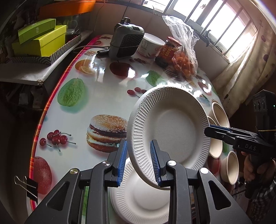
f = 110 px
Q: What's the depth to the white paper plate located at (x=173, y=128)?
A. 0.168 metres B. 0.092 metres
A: A.
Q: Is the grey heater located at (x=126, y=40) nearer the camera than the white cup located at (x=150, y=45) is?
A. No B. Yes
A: B.
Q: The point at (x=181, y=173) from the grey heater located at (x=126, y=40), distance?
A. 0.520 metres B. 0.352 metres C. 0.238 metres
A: B.
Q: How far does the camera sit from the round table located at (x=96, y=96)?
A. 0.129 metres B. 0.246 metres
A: B.
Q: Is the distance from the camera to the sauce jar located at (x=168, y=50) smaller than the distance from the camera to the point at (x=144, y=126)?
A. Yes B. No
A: B.
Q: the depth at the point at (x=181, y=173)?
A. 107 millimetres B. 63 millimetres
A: B.
